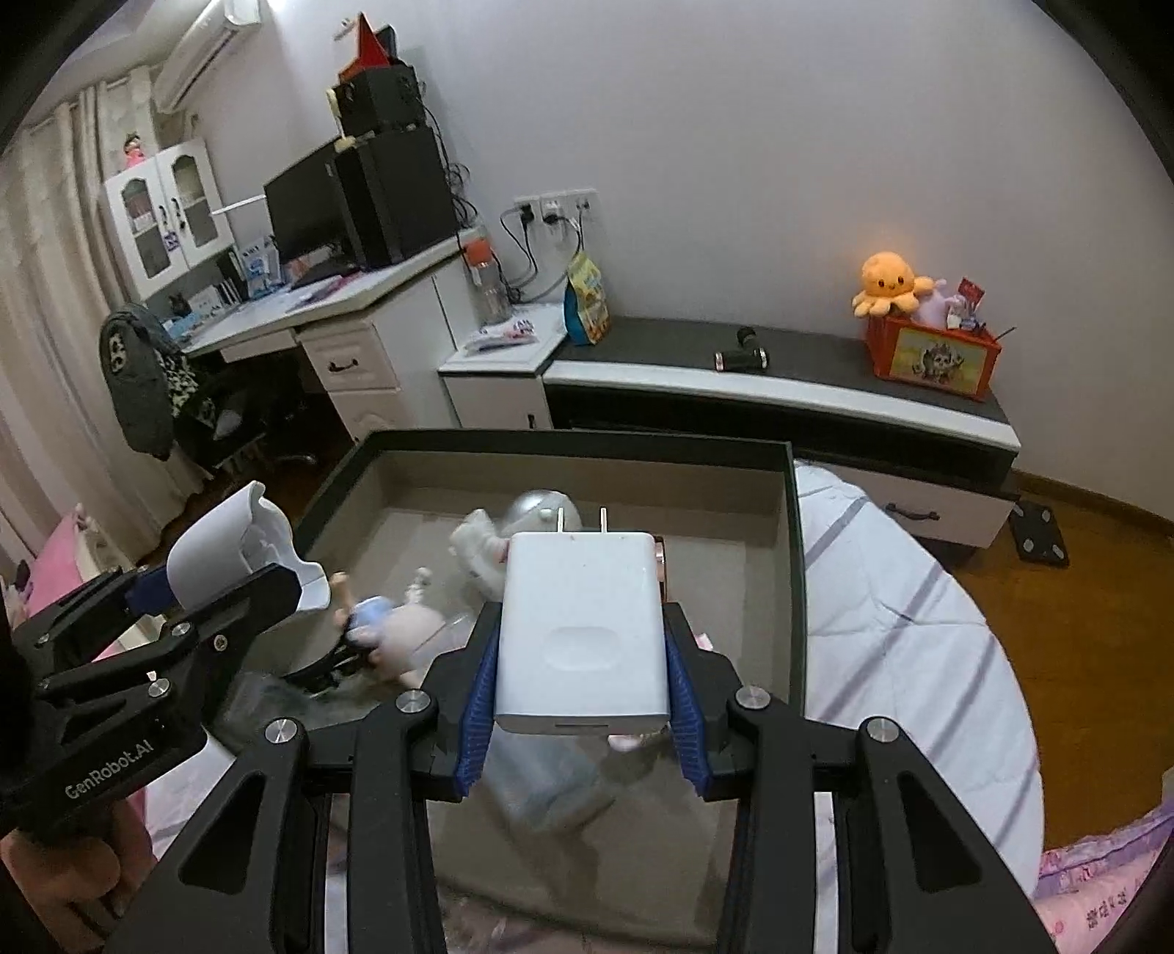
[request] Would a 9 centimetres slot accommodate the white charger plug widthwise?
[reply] yes
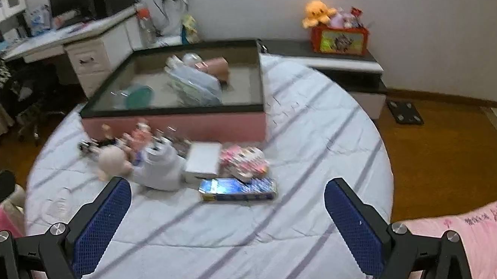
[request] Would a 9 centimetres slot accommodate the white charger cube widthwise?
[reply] yes
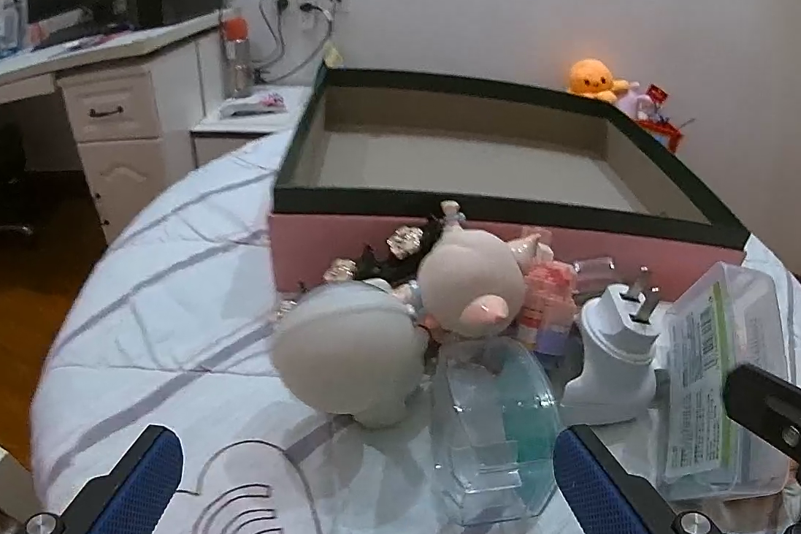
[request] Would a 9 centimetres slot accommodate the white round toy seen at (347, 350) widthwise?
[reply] yes
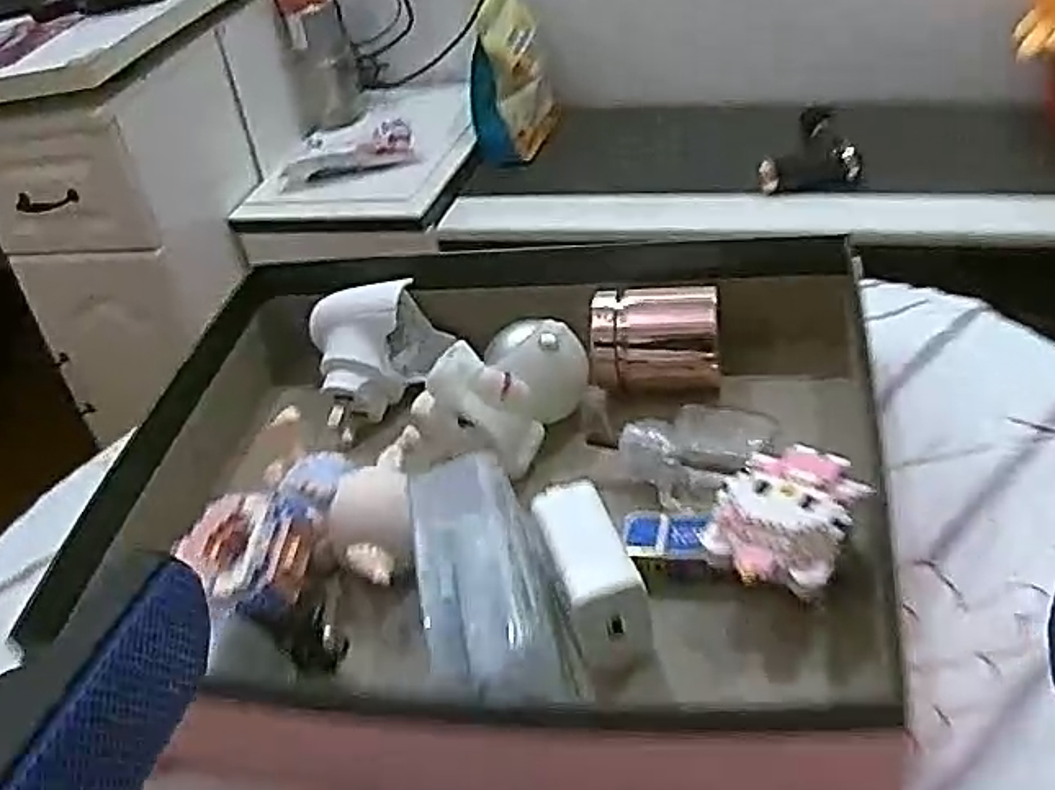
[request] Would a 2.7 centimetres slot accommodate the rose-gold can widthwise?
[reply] no
